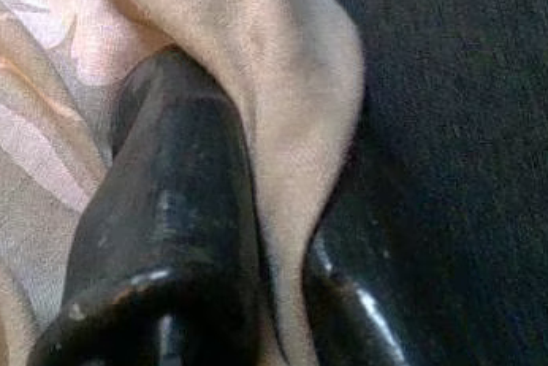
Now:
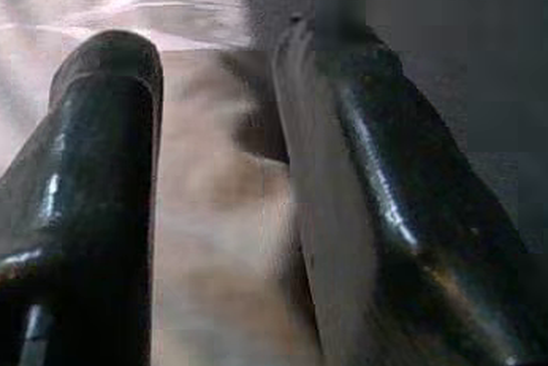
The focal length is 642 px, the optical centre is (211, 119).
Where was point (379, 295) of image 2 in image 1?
on the gripper
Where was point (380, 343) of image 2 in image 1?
on the gripper
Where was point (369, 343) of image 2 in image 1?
on the gripper
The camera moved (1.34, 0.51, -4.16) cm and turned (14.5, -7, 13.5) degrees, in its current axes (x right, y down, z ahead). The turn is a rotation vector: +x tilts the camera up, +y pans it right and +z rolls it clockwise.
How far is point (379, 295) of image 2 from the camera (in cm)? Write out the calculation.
Match in image 1: it moves with the camera, so can't triangulate
Estimated depth: about 6.1 cm
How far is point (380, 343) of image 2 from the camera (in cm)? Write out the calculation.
Match in image 1: it moves with the camera, so can't triangulate
Estimated depth: about 6.3 cm
